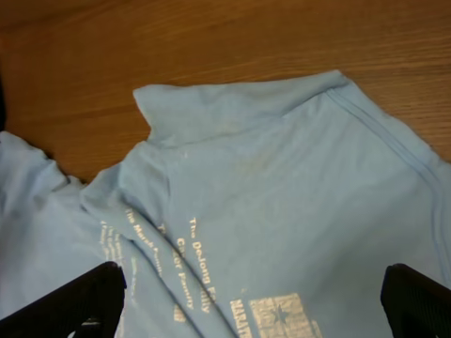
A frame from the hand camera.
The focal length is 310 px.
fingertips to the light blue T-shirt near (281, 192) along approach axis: 19.4 cm
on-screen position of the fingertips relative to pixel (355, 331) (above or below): above
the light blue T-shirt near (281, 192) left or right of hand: right
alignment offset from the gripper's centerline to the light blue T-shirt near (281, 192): right by 2.7 cm, down by 7.7 cm
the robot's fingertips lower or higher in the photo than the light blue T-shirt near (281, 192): lower
